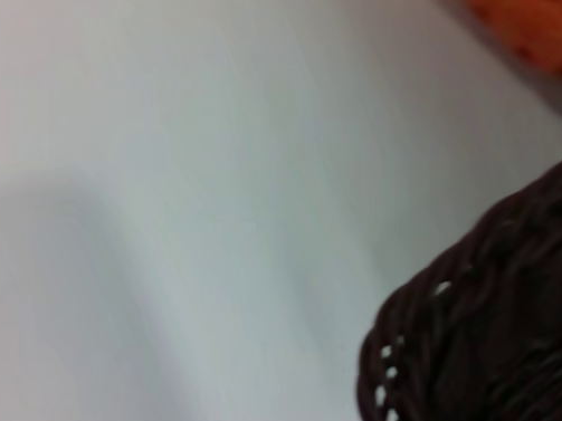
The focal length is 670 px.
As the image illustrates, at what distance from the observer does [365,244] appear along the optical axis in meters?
0.267

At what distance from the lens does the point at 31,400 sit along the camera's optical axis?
0.262 meters

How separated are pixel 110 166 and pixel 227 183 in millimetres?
49

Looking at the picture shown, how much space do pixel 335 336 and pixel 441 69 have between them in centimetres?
11.9

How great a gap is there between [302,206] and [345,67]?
0.205 feet

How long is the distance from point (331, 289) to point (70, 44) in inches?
6.01

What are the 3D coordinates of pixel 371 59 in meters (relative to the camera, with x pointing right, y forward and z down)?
(0.038, 0.285, -0.063)

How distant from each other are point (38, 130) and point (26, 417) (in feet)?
0.377

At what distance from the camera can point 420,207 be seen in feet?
0.883

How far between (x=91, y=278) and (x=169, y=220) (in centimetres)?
3.8

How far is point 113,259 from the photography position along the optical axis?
272 millimetres

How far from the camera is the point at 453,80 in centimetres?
28.0

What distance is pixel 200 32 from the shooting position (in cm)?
29.2

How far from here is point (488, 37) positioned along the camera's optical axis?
283 millimetres

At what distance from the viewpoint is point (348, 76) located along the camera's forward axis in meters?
0.284

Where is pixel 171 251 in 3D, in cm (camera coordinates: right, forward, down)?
(-4.4, 27.1, 1.7)

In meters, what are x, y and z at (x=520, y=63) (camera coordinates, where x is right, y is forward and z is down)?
(0.099, 0.280, -0.061)

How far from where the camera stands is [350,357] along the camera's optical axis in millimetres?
257
